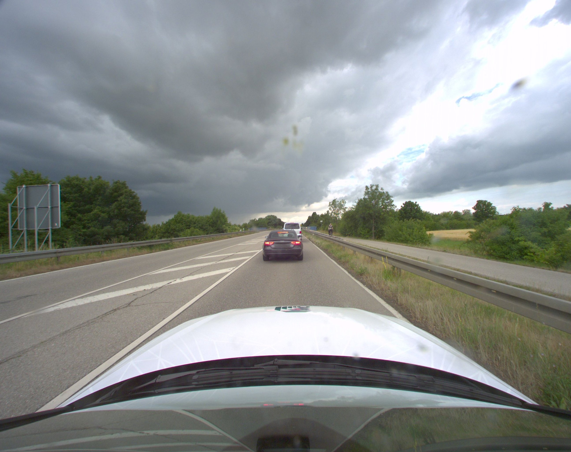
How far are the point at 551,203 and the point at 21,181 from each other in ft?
122

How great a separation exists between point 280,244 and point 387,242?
1277cm

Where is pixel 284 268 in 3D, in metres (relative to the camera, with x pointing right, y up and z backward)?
(-0.17, -1.58, -7.78)

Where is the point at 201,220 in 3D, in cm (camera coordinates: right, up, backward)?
(-1472, 75, -3591)

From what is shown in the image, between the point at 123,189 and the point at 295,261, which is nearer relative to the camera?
the point at 295,261

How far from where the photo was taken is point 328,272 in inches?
274

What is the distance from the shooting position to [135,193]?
26.0 metres

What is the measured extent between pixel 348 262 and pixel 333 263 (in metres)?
0.72

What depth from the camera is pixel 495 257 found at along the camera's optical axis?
31.6 feet

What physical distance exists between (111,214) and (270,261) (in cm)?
2378

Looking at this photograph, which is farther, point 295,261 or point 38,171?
point 38,171

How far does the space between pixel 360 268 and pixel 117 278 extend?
7.58 m

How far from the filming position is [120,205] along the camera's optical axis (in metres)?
24.0

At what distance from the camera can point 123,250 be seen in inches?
498

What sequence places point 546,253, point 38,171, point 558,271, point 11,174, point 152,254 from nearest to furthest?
point 558,271, point 546,253, point 152,254, point 11,174, point 38,171

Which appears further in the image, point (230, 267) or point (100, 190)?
point (100, 190)

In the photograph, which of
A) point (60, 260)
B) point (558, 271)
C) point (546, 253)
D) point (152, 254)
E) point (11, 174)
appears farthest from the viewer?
point (11, 174)

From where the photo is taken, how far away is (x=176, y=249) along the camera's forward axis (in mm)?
15609

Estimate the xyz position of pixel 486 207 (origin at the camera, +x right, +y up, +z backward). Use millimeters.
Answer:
(59216, 5023, -64155)

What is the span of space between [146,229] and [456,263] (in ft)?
104

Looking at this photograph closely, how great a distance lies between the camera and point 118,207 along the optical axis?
940 inches

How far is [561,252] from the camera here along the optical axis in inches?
300

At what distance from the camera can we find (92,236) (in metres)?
22.7
